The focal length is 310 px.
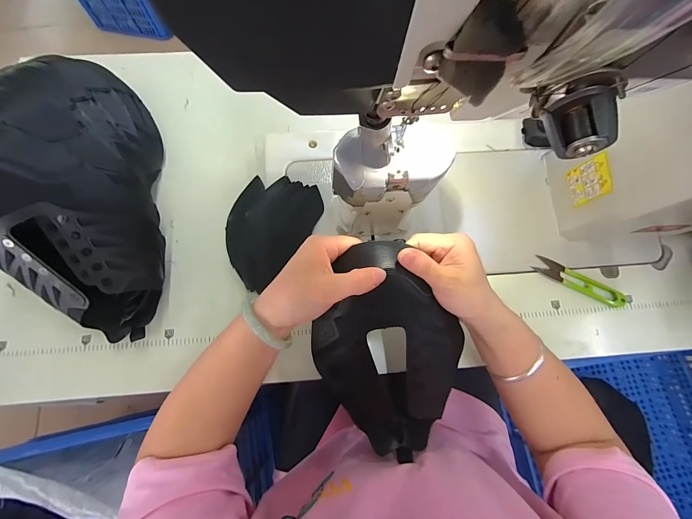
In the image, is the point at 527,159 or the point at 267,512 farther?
the point at 527,159

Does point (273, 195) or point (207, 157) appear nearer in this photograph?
point (273, 195)

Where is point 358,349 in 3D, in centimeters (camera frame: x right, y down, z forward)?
(1.2, 8.6, 29.8)

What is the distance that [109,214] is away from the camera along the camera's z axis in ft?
1.053

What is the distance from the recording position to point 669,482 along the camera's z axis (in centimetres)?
76.0

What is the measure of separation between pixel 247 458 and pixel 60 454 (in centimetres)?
35.1

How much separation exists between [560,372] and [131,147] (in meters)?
0.541

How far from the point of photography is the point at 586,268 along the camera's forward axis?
43.5 centimetres

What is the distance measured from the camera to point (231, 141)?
471 millimetres

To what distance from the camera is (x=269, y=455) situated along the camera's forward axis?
717mm

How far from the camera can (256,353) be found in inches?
10.48

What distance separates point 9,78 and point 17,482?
21.27 inches

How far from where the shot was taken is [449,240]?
0.280 m

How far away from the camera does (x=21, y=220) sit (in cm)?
28.5

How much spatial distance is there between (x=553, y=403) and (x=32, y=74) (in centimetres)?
64.3

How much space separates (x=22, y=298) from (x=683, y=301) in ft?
2.823

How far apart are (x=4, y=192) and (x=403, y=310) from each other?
1.216 ft

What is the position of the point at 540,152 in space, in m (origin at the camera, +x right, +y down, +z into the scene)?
(0.278, -0.153, 0.445)

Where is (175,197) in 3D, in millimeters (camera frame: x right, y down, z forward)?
(-244, -89, 439)

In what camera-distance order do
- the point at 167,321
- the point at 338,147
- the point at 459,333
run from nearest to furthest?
the point at 338,147 → the point at 459,333 → the point at 167,321

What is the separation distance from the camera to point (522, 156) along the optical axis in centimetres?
45.2

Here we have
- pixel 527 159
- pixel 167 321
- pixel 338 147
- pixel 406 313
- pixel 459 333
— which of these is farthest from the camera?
pixel 527 159

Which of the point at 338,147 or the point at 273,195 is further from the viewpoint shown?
the point at 273,195
